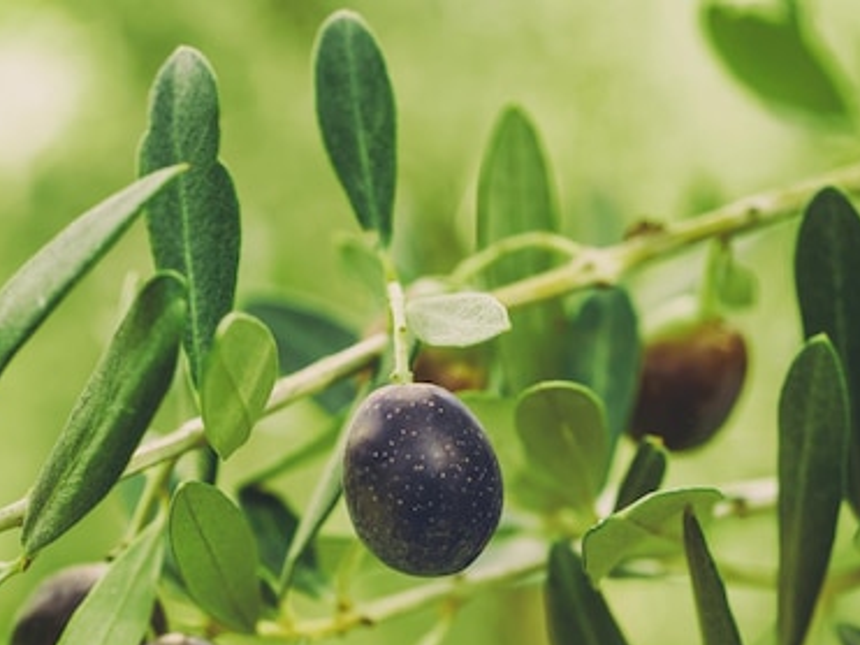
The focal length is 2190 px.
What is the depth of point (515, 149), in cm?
29.1
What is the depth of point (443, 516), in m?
0.217
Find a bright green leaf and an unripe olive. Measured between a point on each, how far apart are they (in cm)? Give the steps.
Bright green leaf: pixel (358, 119), depth ~ 25.9 cm
Unripe olive: pixel (420, 479), depth ~ 21.6 cm
Gap in the image plane ~ 4.3 cm
Depth gap = 25.9 - 21.6 = 4.3 cm
Distance = sqrt(gap in the image plane**2 + depth gap**2) = sqrt(4.3**2 + 4.3**2) = 6.1 cm
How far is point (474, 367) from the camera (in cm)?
29.0
